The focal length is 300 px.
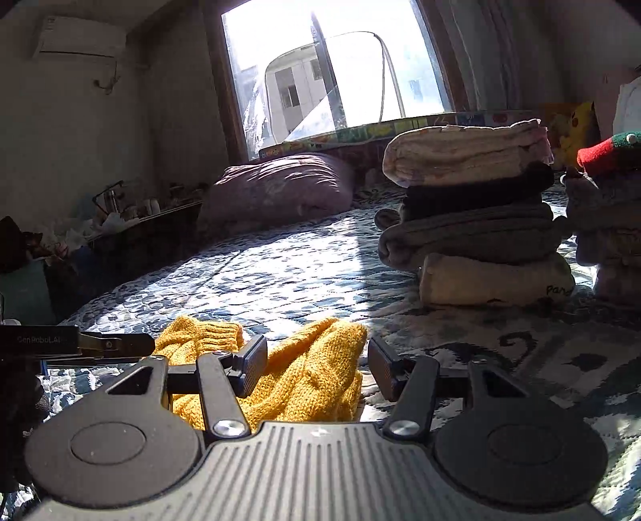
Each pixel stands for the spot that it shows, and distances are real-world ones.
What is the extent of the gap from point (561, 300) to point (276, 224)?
1136 millimetres

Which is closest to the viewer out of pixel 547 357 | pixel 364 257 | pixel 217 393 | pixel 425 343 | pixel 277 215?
pixel 217 393

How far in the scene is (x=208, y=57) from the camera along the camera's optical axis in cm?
163.8

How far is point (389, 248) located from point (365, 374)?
0.588 ft

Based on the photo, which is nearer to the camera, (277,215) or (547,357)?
(547,357)

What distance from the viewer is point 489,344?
242 mm

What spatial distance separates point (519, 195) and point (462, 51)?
59.49 inches

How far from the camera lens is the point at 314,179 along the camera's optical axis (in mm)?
1230

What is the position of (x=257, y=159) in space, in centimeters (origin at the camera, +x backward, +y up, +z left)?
(-177.6, 70.7, 37.9)

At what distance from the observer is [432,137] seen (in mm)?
348

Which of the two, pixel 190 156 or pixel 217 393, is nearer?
pixel 217 393

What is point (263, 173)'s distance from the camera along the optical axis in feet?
4.154

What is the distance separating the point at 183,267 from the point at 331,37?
159.1cm

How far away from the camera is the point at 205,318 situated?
44.5cm

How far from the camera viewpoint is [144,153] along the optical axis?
1.938 meters

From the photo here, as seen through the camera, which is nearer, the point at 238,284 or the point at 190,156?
the point at 238,284

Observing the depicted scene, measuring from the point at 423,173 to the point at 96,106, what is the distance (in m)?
2.295

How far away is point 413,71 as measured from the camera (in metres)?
1.378

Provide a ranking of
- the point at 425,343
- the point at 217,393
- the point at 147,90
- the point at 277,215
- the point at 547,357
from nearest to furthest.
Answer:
the point at 217,393 → the point at 547,357 → the point at 425,343 → the point at 277,215 → the point at 147,90

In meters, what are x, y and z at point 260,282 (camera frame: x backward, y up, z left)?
(-0.565, -0.022, 0.108)

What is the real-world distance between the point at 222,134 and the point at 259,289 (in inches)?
67.08

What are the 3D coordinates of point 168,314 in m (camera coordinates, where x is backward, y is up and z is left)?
(-0.512, -0.083, 0.281)

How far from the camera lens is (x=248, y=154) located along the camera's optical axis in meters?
1.813
